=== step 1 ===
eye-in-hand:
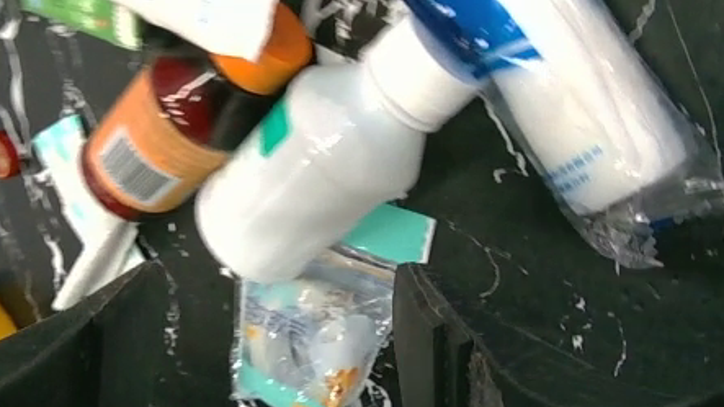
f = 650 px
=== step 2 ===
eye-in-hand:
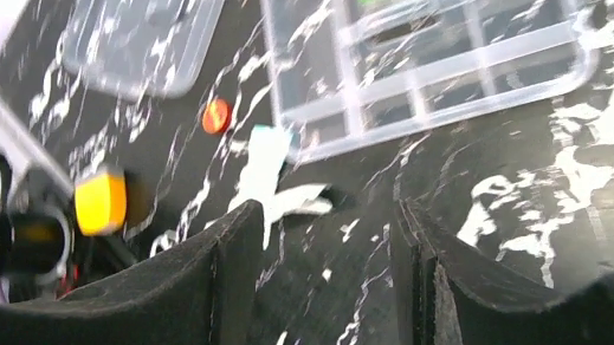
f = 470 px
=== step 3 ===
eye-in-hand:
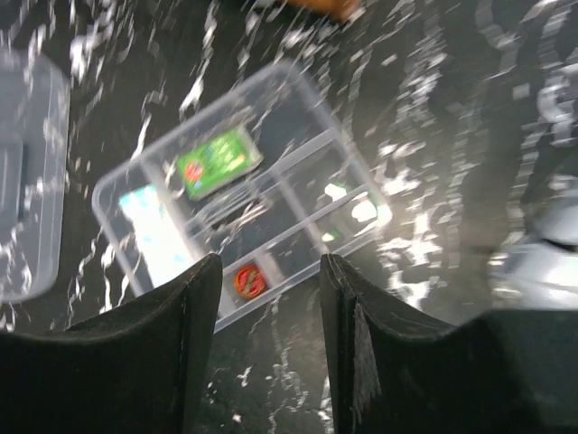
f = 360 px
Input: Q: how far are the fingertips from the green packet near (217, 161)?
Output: 6.0 inches
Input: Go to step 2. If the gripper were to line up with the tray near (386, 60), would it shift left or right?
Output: Right
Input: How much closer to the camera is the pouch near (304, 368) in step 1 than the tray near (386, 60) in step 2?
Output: 3.6 inches
